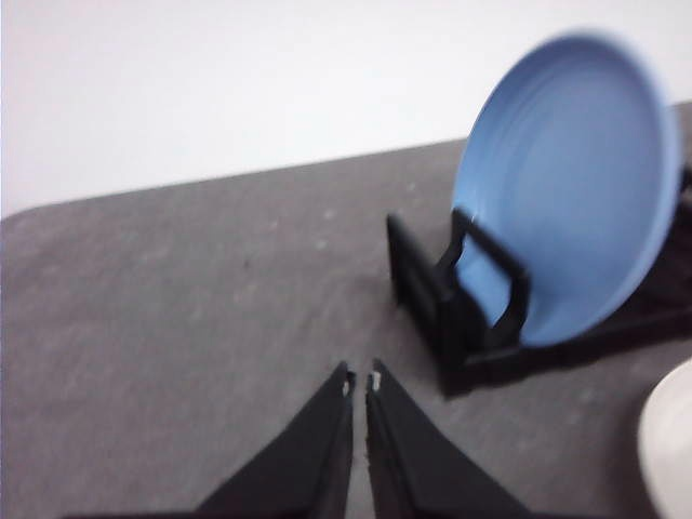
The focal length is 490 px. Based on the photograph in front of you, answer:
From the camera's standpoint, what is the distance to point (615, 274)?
0.849 ft

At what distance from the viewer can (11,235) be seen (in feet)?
2.032

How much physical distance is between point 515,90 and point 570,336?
0.190m

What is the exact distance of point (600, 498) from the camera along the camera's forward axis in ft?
0.784

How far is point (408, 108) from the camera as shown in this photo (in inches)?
28.29

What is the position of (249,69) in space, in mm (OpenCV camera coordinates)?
(-147, -251, 656)

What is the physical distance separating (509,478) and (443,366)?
0.070 metres

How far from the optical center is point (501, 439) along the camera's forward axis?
277 millimetres

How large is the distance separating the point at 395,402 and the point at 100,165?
0.708 m

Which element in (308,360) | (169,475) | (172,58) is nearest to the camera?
(169,475)

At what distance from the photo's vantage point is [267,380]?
1.113 ft

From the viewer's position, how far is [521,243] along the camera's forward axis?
357mm

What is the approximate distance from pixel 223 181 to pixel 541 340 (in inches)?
21.09

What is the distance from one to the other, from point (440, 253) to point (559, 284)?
6.13 inches

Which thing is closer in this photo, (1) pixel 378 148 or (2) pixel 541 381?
(2) pixel 541 381

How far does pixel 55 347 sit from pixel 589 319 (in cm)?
39.5

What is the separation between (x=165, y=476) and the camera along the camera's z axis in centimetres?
28.0

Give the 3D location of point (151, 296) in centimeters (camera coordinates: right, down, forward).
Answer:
(-19.1, 3.5, 45.2)

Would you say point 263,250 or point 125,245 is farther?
point 125,245

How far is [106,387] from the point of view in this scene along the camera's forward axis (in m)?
0.351

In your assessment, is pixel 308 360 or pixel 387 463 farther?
pixel 308 360

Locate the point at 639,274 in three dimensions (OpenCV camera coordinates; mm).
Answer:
(137, 8, 242)

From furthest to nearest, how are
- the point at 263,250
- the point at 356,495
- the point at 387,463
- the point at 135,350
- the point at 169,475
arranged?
the point at 263,250, the point at 135,350, the point at 169,475, the point at 356,495, the point at 387,463
